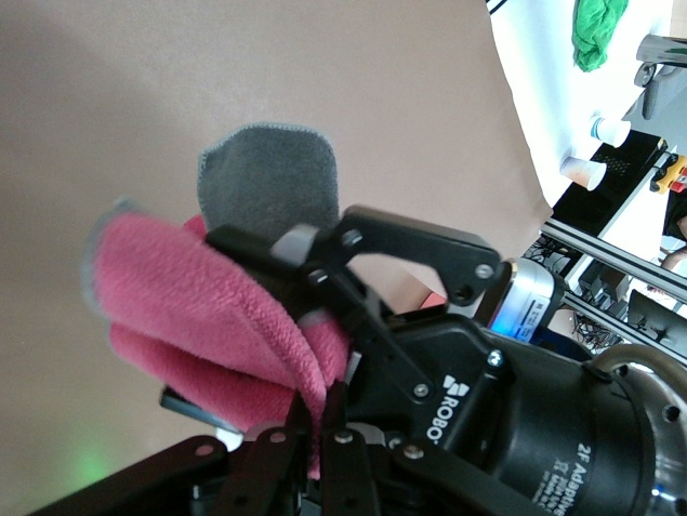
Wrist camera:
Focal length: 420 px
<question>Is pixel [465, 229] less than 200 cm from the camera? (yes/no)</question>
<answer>yes</answer>
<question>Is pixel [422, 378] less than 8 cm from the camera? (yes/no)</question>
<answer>no</answer>
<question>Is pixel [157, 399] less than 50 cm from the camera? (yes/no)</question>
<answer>no</answer>
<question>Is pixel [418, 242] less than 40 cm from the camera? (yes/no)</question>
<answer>yes</answer>
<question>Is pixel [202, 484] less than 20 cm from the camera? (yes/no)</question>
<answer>yes</answer>
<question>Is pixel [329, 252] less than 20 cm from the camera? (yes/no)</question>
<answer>yes</answer>
